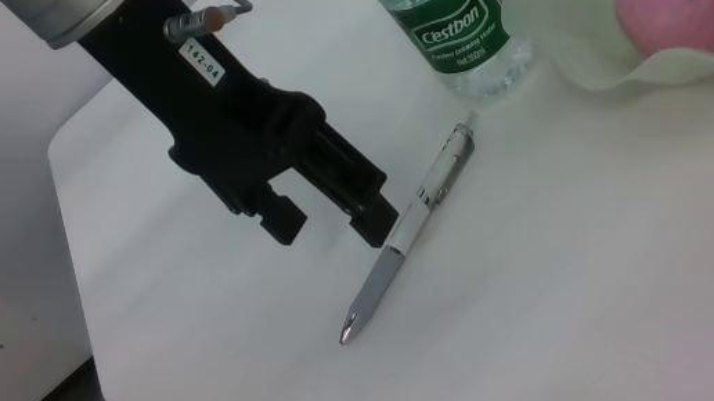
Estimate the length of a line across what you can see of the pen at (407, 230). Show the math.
Real span ≈ 13.8 cm
Endpoints: (339, 342), (471, 126)
Span in the image = √((471 - 339)² + (342 - 126)²) = 253 px
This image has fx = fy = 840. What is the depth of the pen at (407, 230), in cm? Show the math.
Depth = focal length · real span / span in the image = 840 · 13.8 / 253 = 45.8 cm
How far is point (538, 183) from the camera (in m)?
0.42
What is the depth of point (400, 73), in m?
0.56
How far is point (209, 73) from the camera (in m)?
0.38
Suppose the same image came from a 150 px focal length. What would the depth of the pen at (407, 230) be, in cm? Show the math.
Depth = focal length · real span / span in the image = 150 · 13.8 / 253 = 8.2 cm
